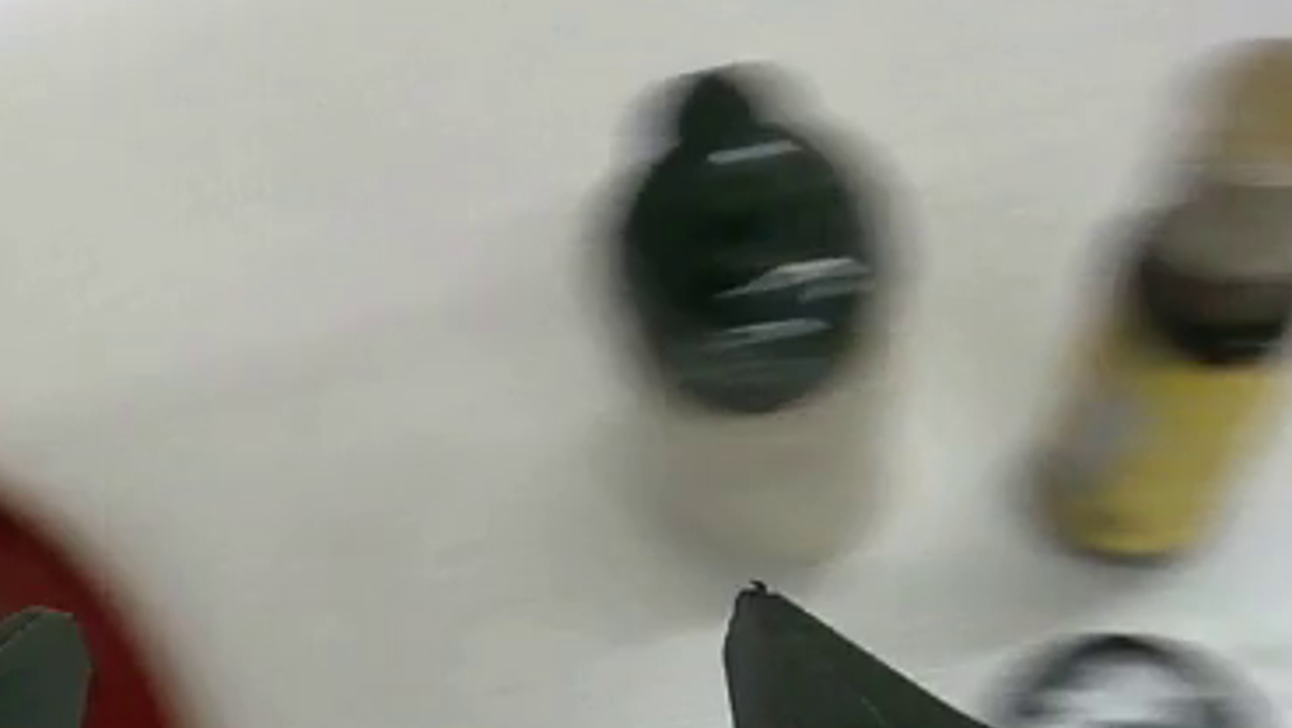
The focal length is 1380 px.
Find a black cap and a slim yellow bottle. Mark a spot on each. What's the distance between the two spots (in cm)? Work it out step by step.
Black cap: at (747, 243), depth: about 25.3 cm
Slim yellow bottle: at (1192, 365), depth: about 24.3 cm
Gap in the image plane: about 8.1 cm
Depth gap = 25.3 - 24.3 = 1.0 cm
Distance = sqrt(gap in the image plane^2 + depth gap^2) = sqrt(8.1^2 + 1.0^2) = 8.2 cm
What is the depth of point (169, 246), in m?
0.443
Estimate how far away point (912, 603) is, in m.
0.338
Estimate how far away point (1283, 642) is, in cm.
31.3
